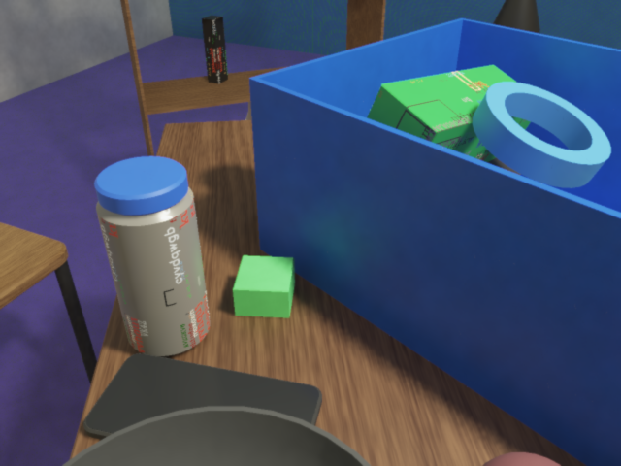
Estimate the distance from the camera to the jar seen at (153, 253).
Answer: 37.7 centimetres
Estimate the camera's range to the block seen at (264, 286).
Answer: 45.9 centimetres
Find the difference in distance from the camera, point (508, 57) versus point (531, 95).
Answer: 12.4 centimetres
